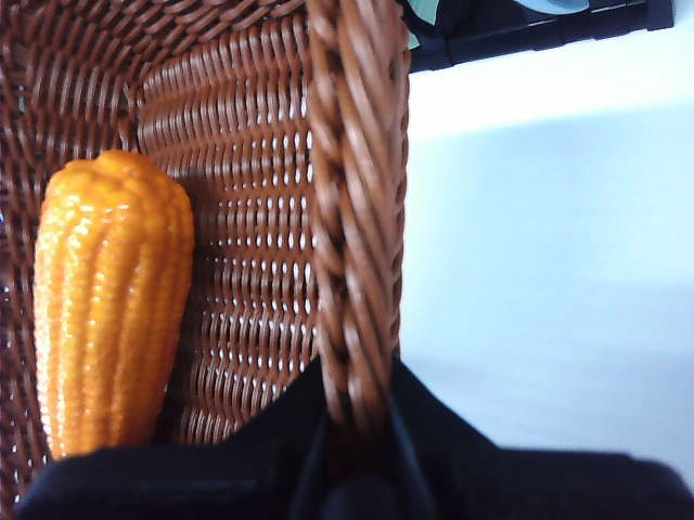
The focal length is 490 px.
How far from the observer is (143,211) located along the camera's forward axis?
0.177m

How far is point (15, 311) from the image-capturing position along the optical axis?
21.8 cm

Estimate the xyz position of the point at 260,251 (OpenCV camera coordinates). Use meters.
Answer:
(-0.036, -0.002, 0.184)

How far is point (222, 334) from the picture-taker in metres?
0.197

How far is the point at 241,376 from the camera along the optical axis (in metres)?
0.189

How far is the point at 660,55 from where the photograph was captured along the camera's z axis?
336 millimetres

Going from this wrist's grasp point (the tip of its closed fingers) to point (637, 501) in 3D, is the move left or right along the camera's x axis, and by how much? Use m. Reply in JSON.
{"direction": "right", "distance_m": 0.030}

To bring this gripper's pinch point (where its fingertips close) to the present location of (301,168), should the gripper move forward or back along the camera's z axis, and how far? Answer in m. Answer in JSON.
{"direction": "forward", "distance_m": 0.050}

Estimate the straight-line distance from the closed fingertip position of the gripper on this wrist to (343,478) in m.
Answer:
0.031

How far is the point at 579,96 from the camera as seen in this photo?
0.357 m

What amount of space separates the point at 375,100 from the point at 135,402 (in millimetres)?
160

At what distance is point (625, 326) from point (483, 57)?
263mm

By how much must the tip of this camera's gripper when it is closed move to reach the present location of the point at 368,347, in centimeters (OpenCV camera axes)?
(0.1, -1.3, -3.0)

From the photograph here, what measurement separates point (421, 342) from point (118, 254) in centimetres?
21.8

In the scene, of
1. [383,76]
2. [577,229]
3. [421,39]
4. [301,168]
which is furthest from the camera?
[421,39]

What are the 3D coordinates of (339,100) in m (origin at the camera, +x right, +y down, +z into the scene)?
(-0.003, -0.029, 0.090)

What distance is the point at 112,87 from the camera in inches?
8.95

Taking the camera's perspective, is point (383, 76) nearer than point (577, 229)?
Yes

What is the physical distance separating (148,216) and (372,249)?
11.8 cm

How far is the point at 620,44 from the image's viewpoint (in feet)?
1.174

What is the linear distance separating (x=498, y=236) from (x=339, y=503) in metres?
0.288

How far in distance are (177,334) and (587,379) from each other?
0.711 ft

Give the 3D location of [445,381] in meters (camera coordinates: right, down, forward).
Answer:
(0.058, 0.080, 0.316)

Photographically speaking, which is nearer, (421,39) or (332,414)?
(332,414)

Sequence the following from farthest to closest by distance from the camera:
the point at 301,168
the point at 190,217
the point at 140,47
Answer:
1. the point at 140,47
2. the point at 190,217
3. the point at 301,168

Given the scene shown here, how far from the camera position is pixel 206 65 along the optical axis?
20.2cm
